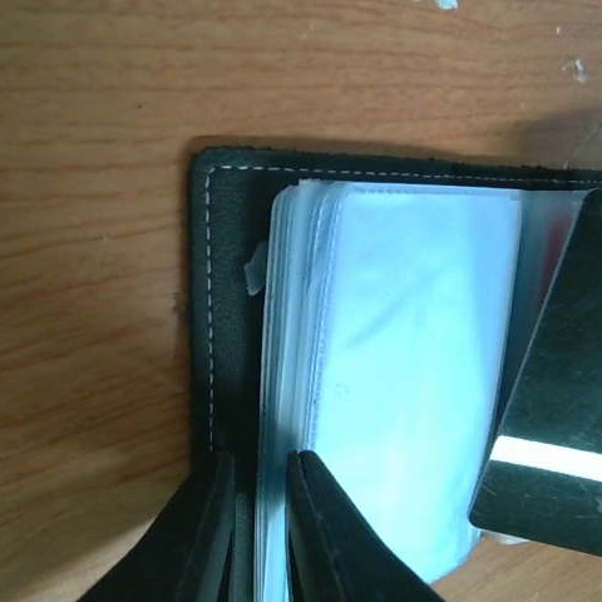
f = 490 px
the dark card located at (582, 376) ahead of fingertips along the approach axis:
2.2 centimetres
the dark card located at (582, 376) lateral offset relative to the gripper:
Right by 7.3 centimetres
the dark card located at (582, 376) offset above or below gripper aim (wrist camera):
Up by 1.0 centimetres
